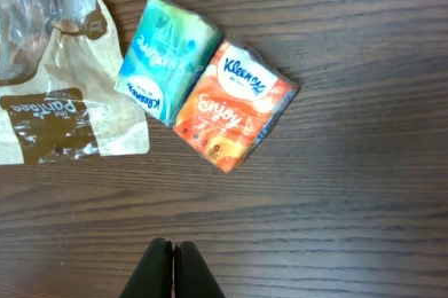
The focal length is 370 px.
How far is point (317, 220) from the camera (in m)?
0.254
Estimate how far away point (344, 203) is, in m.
0.244
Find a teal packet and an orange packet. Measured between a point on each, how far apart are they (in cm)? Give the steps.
Teal packet: pixel (175, 41), depth ~ 24.5 cm
Orange packet: pixel (242, 94), depth ~ 23.0 cm
Gap in the image plane ~ 5.4 cm
Depth gap = 24.5 - 23.0 = 1.5 cm
Straight-line distance = sqrt(gap in the image plane**2 + depth gap**2) = sqrt(5.4**2 + 1.5**2) = 5.6 cm
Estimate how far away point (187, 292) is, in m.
0.065
